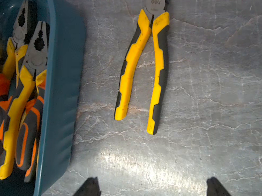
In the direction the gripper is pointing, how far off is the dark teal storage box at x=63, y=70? About 11.3 centimetres, forward only.
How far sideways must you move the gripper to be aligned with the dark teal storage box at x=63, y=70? 9.2 centimetres left or so.
